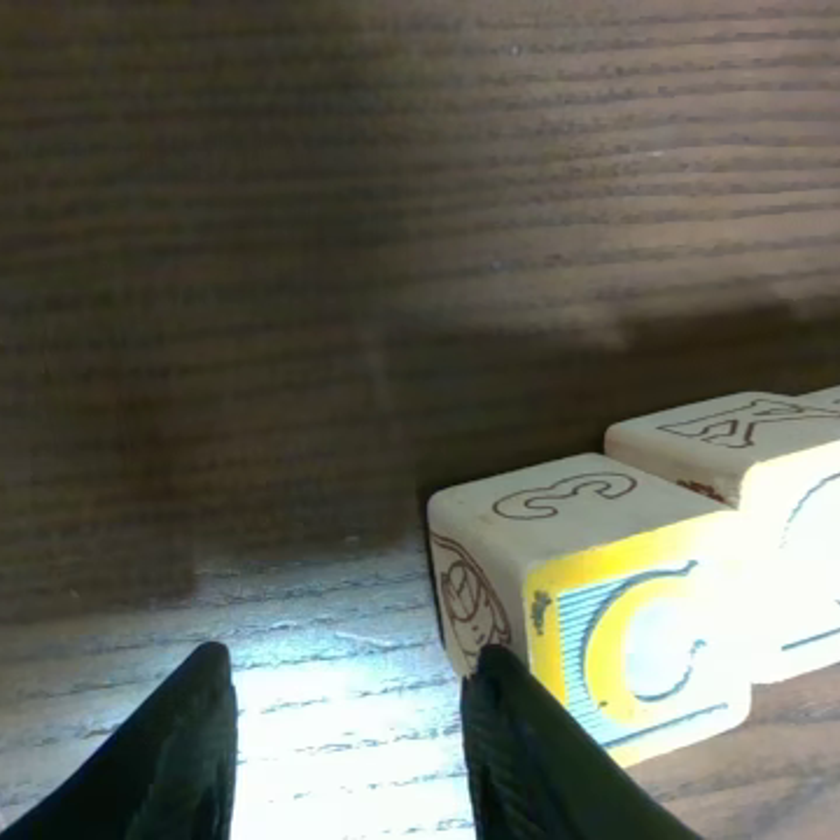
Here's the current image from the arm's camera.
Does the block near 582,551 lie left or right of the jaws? Right.
